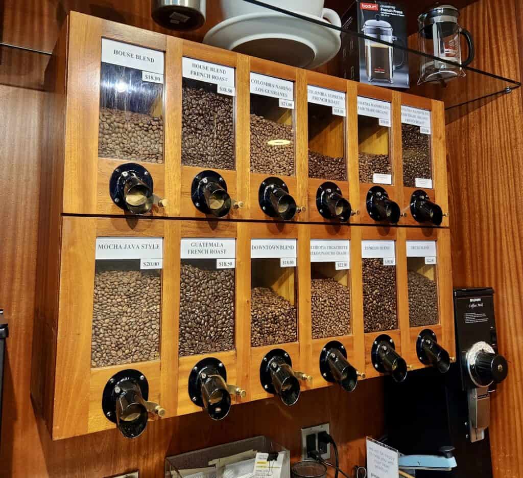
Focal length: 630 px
In this image, is the glass and chrome french press at (442, 44) narrower than 0.36m?
A. No B. Yes
B

In this image, is the glass-fronted coffee bin at (126, 301) narrower than 0.34m?
A. Yes B. No
A

In this image, is the wooden coffee bean dispenser cabinet narrower than 0.4m?
A. Yes B. No
B

which one is more distant the white name label at (131, 250) or the glass and chrome french press at (442, 44)
A. the white name label B. the glass and chrome french press
B

